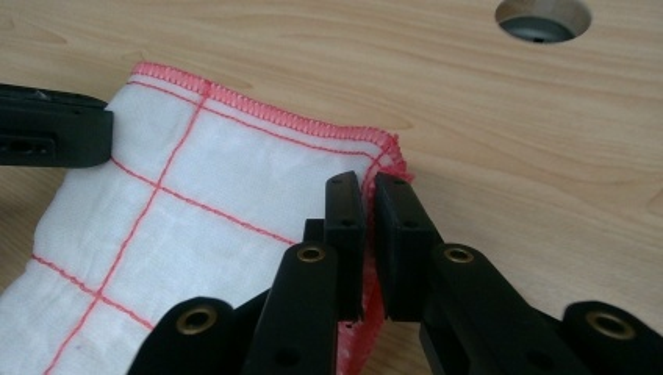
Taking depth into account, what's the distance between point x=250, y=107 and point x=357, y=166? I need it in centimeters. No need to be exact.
Around 6 centimeters.
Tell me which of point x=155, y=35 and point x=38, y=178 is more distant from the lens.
Point x=155, y=35.
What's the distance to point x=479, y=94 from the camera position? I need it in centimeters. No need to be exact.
Around 17 centimeters.
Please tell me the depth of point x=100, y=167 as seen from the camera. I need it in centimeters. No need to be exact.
Around 14 centimeters.
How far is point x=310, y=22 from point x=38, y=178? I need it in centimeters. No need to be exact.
Around 19 centimeters.
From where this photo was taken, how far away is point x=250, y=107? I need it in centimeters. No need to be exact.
Around 14 centimeters.
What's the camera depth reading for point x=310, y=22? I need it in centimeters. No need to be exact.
Around 23 centimeters.
